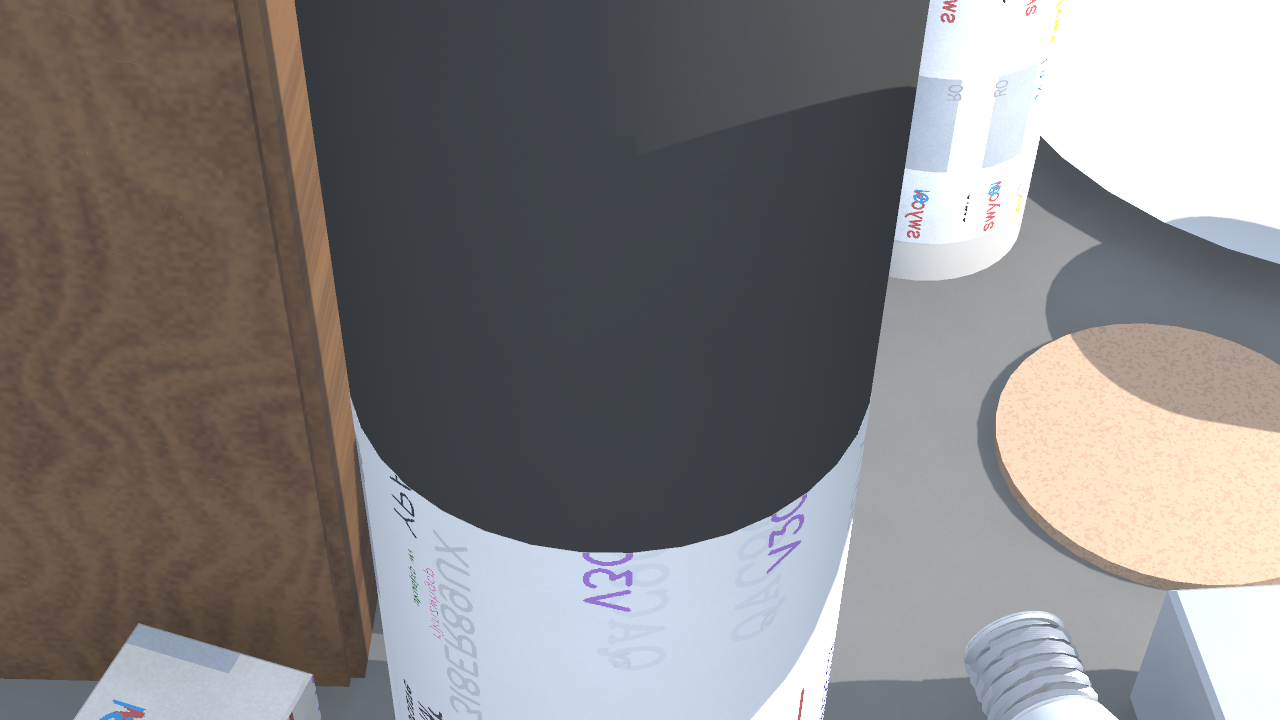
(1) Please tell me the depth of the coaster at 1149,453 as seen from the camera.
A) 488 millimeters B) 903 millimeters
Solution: A
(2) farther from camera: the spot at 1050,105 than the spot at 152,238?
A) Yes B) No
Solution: A
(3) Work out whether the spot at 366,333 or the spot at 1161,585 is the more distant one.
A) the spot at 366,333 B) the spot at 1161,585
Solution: B
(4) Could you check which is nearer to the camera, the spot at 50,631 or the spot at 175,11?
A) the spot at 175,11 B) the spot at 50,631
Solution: A
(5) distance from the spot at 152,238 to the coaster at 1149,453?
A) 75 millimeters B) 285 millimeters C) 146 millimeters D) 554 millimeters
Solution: B
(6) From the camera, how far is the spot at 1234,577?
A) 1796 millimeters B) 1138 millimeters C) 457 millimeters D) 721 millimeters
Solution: C
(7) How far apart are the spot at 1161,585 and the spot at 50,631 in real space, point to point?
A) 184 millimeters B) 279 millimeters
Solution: B
